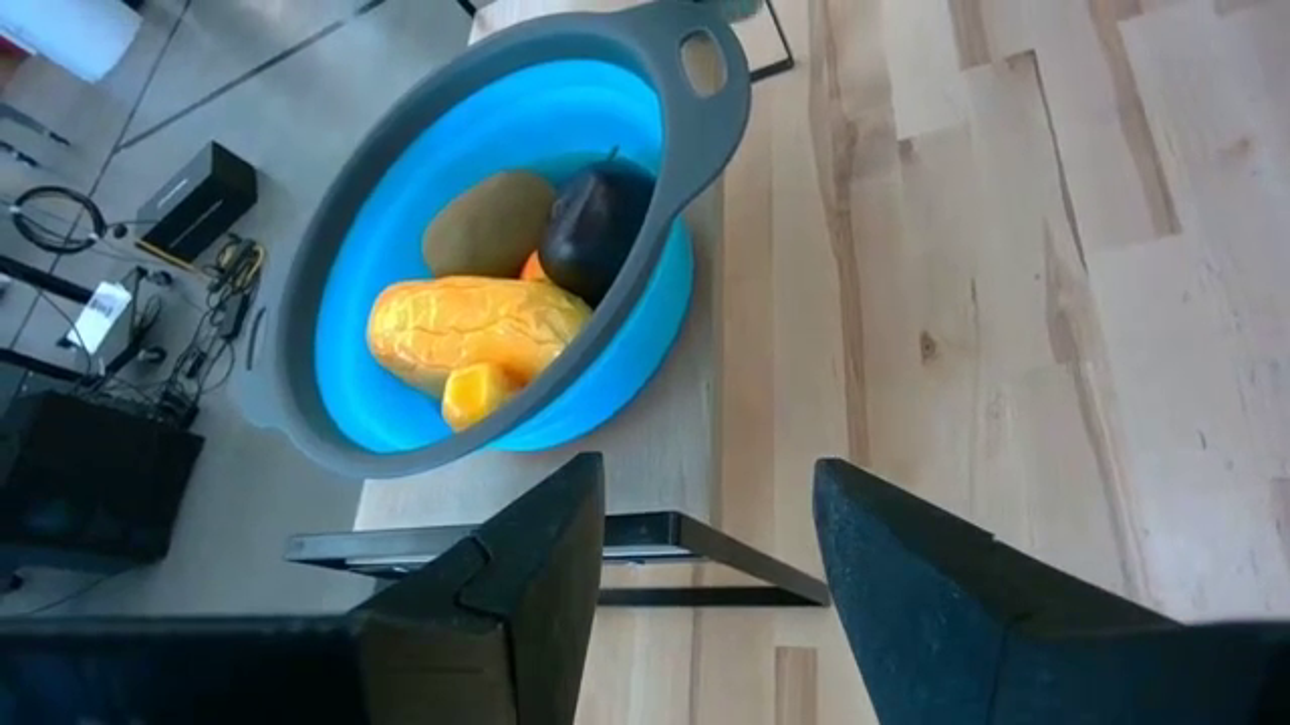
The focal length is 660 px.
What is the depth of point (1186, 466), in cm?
29.2
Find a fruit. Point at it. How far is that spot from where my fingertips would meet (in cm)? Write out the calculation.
Where the fingertips would meet: pixel (711, 482), depth ≈ 11.0 cm
Fruit: pixel (601, 204), depth ≈ 25.1 cm
Ahead = object depth − fingertip depth = 25.1 − 11.0 = 14.1 cm
Right of the fingertips ≈ -2.9 cm
Down from the fingertips ≈ -8.2 cm
Straight-line distance = √(ahead² + right² + down²) = √(14.1² + (-2.9)² + (-8.2)²) = 16.6 cm
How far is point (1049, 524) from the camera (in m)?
0.309
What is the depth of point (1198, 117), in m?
0.347
